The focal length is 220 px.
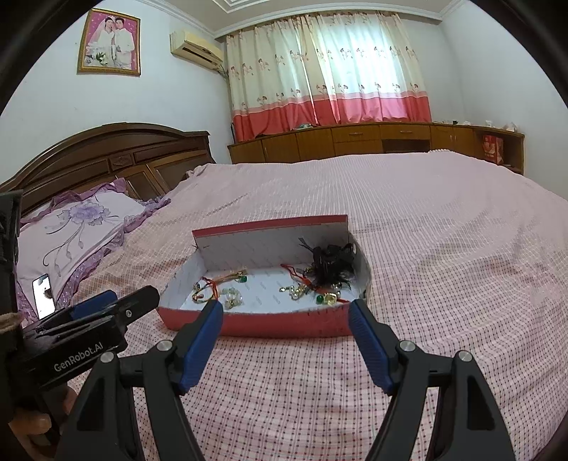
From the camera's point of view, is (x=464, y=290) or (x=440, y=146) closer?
(x=464, y=290)

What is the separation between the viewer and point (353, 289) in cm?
28.7

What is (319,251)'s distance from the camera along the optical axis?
1.099 feet

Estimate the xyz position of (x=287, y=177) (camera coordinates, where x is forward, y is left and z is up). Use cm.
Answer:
(95.7, -1.3, 31.2)

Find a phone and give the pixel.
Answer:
[44,296]

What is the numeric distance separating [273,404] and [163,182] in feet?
4.255

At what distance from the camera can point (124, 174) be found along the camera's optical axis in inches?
34.50

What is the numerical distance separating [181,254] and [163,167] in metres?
1.010

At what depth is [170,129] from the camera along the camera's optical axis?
1.239 meters

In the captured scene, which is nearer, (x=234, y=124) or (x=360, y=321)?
(x=360, y=321)

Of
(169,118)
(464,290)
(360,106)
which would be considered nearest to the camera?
(464,290)

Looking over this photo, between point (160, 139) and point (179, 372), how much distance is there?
5.197 ft

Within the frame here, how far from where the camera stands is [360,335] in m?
0.095

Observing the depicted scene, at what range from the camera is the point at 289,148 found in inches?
83.41

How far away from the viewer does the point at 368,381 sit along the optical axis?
0.533ft

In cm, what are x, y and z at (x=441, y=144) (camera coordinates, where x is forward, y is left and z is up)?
(168.1, -165.2, 107.7)

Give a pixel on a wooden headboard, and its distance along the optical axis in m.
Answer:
[107,156], 0.790 m

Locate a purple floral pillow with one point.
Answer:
(78, 231)

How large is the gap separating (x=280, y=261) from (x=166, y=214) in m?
0.580

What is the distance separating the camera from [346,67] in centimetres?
181.6
